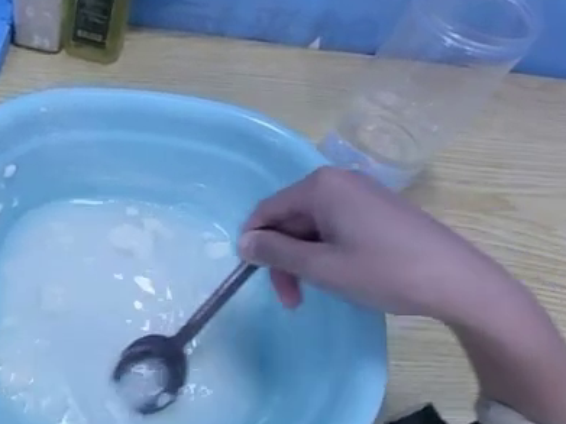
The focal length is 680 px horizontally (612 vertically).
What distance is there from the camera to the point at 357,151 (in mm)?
549

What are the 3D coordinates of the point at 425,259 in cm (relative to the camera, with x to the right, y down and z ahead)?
(5.7, 2.0, 31.3)

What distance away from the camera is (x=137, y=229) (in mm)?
457

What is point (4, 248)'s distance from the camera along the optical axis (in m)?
0.413

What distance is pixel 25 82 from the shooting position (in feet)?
1.653

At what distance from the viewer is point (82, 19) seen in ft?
1.646

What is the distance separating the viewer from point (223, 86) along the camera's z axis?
563mm

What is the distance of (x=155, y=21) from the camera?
570mm

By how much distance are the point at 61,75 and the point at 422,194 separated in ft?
0.980

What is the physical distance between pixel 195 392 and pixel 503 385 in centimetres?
15.9

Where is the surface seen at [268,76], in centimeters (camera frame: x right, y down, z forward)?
(-1.0, -12.8, 58.8)

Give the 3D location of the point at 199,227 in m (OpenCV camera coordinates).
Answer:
(-0.056, 0.012, 0.471)

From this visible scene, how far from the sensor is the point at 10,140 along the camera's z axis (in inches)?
15.11

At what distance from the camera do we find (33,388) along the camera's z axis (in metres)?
0.381
